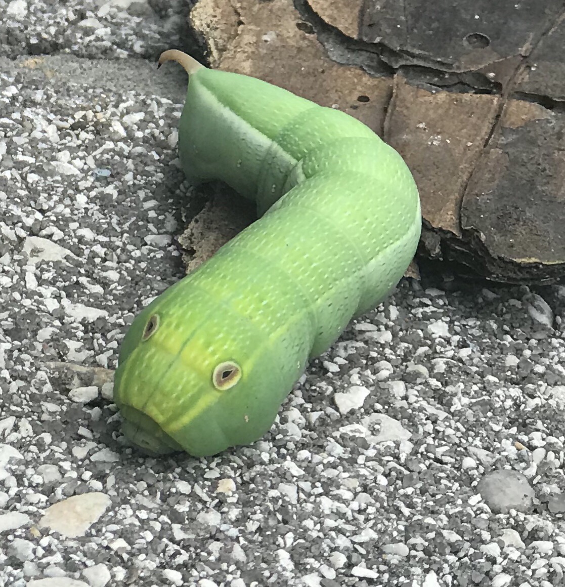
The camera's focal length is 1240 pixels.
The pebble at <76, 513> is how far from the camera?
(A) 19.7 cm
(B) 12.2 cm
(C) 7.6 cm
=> B
